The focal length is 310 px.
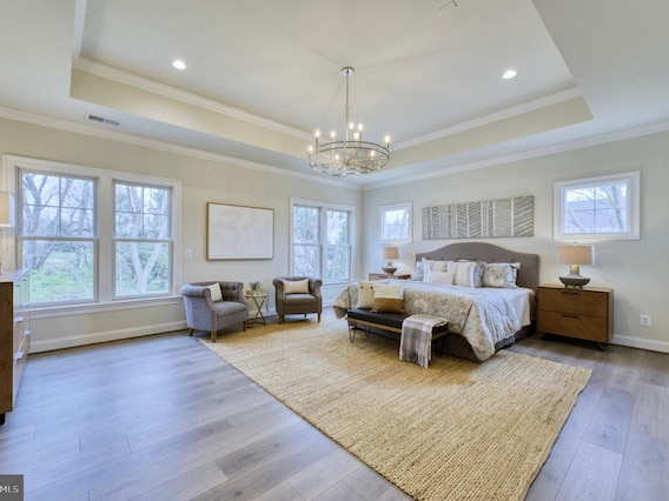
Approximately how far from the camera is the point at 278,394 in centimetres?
263

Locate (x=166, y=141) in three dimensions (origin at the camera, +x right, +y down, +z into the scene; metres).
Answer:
(-2.43, -1.57, 4.29)

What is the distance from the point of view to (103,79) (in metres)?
3.21

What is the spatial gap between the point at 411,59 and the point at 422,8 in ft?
2.21

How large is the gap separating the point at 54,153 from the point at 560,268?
693cm

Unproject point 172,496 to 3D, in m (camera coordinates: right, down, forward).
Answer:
(-0.83, 1.25, 1.51)

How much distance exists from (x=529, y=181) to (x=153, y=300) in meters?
5.96

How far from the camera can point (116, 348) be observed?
12.0ft

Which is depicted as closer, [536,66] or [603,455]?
[603,455]

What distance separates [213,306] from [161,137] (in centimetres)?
244

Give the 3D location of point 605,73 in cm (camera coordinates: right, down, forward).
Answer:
(237, -156, 282)

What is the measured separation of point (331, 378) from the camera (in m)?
2.99

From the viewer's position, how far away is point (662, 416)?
2.43 meters

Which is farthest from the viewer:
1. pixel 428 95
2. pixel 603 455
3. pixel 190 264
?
pixel 190 264

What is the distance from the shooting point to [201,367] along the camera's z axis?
318 centimetres

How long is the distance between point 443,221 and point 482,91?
2523 mm

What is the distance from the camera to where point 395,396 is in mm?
2642

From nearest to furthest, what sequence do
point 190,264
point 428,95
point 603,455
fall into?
point 603,455 → point 428,95 → point 190,264

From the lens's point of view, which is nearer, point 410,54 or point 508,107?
point 410,54

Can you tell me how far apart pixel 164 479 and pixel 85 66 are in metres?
3.87

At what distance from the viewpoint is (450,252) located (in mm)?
5689

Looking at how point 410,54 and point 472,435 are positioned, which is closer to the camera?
point 472,435

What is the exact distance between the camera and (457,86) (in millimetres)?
3655
